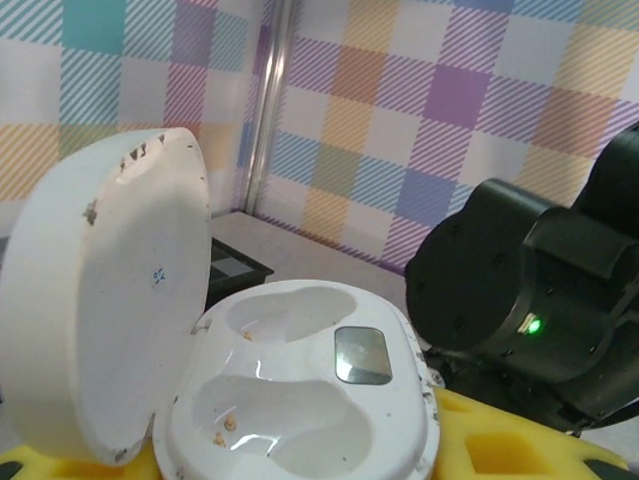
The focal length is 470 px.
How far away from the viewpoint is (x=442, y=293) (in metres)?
0.189

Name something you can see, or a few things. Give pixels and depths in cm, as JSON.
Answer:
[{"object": "charging case", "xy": [302, 414], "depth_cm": 6.3}]

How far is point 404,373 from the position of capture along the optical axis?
69mm

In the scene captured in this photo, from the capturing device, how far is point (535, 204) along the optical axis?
0.167 metres

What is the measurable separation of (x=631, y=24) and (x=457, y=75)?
23.3 cm

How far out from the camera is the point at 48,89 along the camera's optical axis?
1.697 feet

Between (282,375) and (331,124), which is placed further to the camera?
(331,124)

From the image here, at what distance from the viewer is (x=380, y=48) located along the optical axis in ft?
2.653

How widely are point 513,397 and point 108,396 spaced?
21.2 cm

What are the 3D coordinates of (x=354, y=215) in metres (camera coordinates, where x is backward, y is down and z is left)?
(-0.895, -0.047, -0.065)

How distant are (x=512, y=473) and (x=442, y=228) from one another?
13.9 cm

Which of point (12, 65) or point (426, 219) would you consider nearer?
point (12, 65)

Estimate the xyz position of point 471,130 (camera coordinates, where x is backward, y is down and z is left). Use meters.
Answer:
(-0.774, -0.178, -0.247)

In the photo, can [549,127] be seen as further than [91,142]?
Yes

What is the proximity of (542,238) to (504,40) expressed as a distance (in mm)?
670

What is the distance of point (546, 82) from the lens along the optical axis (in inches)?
28.14

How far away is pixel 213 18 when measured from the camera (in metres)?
0.719

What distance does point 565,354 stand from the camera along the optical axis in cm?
17.6
